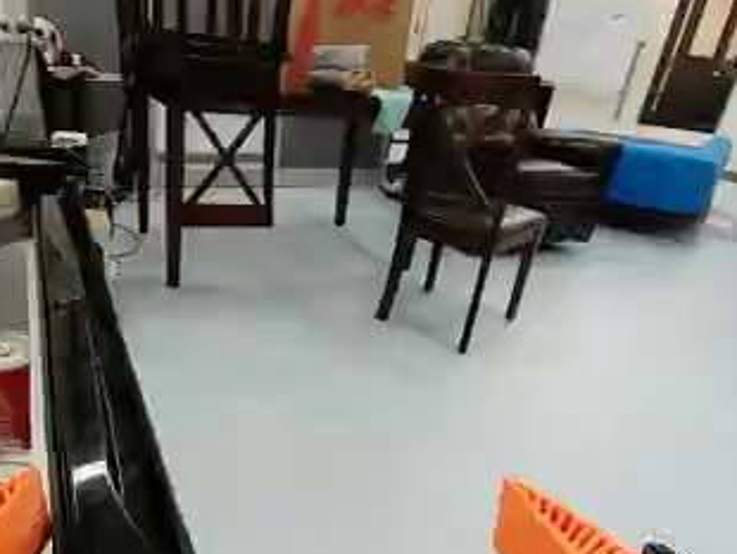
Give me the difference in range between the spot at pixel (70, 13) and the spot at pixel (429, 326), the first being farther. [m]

Something like 1.16 metres.

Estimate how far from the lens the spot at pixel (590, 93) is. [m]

Close to 7.70 metres.

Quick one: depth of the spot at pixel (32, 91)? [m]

About 1.82 metres.

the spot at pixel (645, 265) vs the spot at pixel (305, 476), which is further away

The spot at pixel (645, 265) is more distant.

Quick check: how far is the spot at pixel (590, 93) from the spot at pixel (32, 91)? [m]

Approximately 7.11 metres.

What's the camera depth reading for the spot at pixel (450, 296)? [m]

2.63 metres or so.

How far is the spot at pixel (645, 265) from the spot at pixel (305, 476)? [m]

That's roughly 2.81 metres.

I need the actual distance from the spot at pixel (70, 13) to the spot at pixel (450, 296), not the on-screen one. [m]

Best guess: 2.85 metres.

